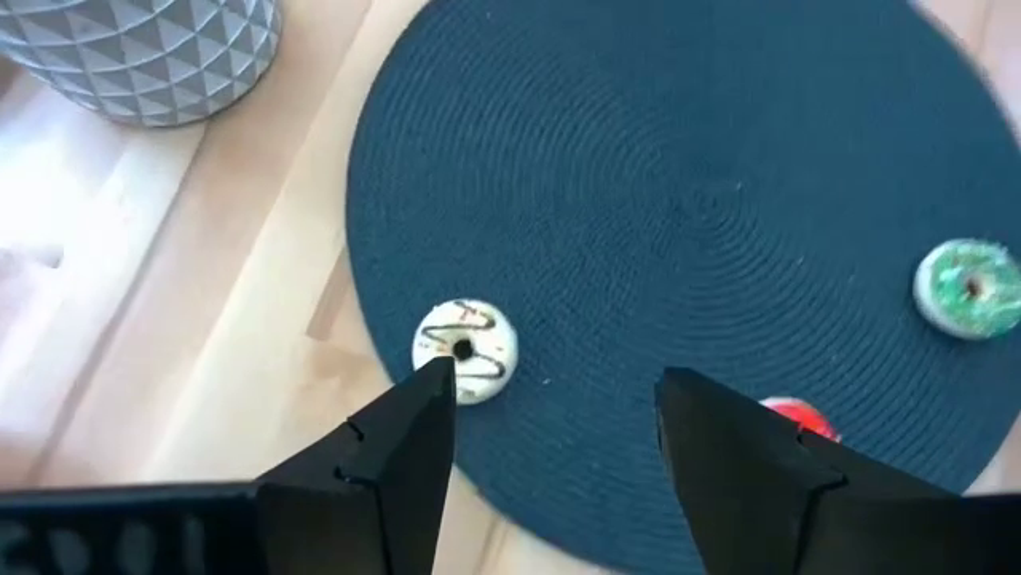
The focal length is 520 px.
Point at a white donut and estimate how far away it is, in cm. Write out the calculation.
Pixel: (466, 329)
Opposite edges: (427, 314), (508, 381)
Size in pixels = √((508 − 427)² + (381 − 314)²) = 105 px
True size ≈ 5.0 cm
Depth = focal length × true size ÷ size in pixels = 520 × 5.0 ÷ 105 = 24.8 cm
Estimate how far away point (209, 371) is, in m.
0.25
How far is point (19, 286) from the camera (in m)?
0.26
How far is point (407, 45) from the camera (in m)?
0.29
